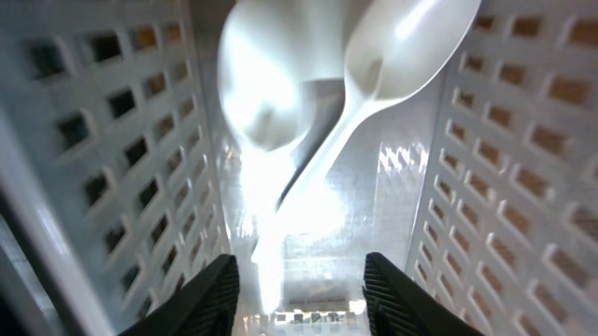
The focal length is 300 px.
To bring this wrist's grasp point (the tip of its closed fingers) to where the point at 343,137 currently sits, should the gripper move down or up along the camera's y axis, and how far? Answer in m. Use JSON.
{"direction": "up", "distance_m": 0.049}

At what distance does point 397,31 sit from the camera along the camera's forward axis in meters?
0.125

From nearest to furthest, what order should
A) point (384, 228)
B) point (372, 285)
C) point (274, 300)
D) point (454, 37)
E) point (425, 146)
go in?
point (372, 285) → point (454, 37) → point (425, 146) → point (384, 228) → point (274, 300)

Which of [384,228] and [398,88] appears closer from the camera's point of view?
[398,88]

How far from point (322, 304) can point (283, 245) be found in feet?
0.185

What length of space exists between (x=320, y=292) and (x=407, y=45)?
0.151 metres

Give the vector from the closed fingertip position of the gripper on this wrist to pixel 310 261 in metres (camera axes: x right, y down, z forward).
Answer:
(0.009, 0.022, 0.087)

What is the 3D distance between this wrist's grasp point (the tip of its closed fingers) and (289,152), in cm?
6.8

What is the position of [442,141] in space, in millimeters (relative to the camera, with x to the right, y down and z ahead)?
(70, -12, 144)

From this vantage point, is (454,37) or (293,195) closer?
(454,37)

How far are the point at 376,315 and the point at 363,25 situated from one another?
4.22 inches

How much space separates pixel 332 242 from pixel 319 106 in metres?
0.081

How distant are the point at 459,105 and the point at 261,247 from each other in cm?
12.5

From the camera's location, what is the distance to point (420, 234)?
169 mm

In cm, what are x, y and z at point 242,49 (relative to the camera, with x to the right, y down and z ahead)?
(-2.2, -4.8, 12.3)

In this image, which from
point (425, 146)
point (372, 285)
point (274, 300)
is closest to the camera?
point (372, 285)

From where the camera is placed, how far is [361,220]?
17.0 centimetres

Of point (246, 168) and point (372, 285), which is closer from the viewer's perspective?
point (372, 285)

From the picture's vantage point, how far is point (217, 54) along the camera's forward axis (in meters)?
0.125

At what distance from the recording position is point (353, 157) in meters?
0.153

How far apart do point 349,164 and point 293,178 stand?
0.096ft

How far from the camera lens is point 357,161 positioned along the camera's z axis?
0.154 m

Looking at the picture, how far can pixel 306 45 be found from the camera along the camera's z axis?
0.413 ft

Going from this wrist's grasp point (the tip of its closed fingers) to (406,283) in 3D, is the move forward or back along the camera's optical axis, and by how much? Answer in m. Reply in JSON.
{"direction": "back", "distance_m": 0.023}

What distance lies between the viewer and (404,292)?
6.7 centimetres

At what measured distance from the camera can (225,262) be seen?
0.275 ft

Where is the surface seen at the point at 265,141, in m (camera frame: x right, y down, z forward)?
(-0.014, -0.012, 0.143)
